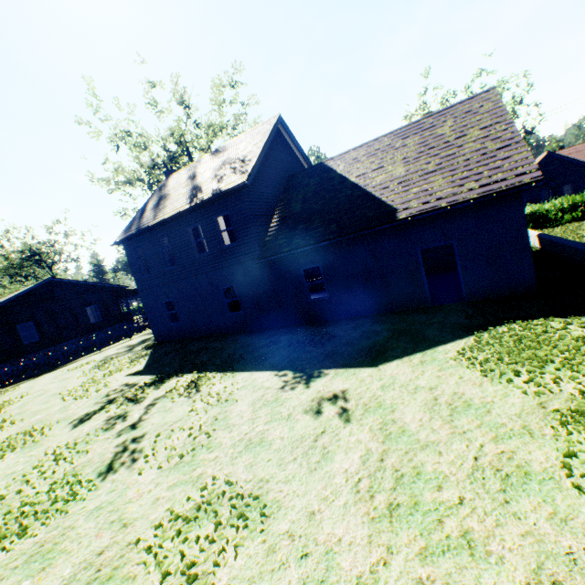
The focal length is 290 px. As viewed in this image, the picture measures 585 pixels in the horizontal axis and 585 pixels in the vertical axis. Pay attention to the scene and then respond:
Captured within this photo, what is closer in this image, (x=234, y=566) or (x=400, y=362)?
(x=234, y=566)

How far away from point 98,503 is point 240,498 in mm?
2818

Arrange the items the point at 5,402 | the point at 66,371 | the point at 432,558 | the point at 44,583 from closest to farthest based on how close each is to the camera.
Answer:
the point at 432,558 < the point at 44,583 < the point at 5,402 < the point at 66,371

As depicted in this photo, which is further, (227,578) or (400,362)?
(400,362)

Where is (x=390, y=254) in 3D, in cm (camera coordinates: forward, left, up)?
(1123, -377, 146)

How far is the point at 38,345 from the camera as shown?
2370 cm

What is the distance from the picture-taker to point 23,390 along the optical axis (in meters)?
15.8

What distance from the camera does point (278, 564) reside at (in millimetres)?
3229

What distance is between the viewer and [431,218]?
10.3m

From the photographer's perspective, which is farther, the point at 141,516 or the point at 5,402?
the point at 5,402

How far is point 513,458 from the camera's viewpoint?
3.74m

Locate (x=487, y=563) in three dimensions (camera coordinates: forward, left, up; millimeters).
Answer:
(2729, -1820, -2528)

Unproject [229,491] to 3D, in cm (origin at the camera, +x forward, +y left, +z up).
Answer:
(443, 95, -301)

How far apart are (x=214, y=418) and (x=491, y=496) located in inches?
217

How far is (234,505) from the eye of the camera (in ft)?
13.6

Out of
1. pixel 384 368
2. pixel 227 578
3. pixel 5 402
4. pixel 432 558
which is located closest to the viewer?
pixel 432 558

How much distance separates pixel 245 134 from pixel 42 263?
193 ft

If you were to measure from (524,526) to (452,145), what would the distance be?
490 inches

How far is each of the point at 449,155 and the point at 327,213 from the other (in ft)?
16.8

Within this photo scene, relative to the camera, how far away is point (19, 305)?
75.8ft

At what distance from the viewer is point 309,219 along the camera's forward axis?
13.6m

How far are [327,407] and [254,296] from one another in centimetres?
937

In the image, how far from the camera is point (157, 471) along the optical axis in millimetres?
5496
